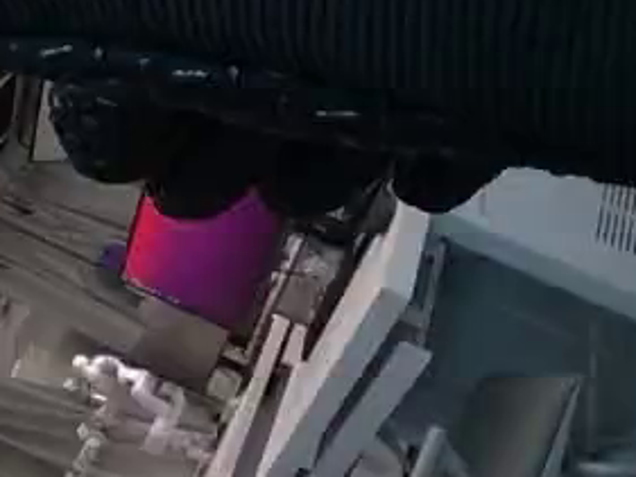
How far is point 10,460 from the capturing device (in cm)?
447.0

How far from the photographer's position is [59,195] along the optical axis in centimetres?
575.2

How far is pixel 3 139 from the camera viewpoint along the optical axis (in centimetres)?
573.1

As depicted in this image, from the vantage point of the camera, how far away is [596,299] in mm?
1673

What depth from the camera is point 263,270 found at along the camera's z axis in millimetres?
2006

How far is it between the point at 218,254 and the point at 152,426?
194.6 cm

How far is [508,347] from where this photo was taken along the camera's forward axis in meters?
1.840

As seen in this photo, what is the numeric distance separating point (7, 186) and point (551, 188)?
458.0 cm

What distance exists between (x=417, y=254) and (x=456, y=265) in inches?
11.71

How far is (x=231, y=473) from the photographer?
3140mm

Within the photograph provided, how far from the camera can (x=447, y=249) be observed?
172.3cm

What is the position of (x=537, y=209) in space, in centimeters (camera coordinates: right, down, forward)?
(38.7, -4.9, 170.4)

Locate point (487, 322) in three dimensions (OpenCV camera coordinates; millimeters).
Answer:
(322, 165, 1809)

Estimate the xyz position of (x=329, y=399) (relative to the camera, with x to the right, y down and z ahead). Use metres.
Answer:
(0.017, 0.278, 1.570)

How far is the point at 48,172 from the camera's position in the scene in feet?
19.129
